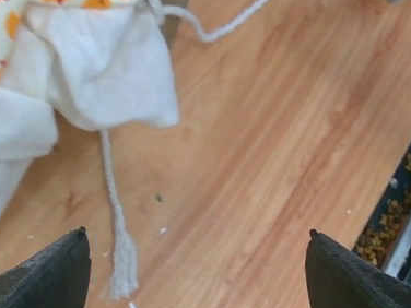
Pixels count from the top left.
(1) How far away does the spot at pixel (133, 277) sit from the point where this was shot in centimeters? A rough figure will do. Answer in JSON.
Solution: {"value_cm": 34}
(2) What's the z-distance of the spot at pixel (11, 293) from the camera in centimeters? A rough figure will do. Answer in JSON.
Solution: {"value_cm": 9}
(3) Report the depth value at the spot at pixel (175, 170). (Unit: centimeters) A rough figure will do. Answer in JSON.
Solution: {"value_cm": 38}
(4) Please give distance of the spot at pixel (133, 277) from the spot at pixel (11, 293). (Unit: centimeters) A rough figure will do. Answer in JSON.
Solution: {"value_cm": 26}
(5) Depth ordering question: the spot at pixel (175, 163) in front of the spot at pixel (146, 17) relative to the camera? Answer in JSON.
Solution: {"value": false}
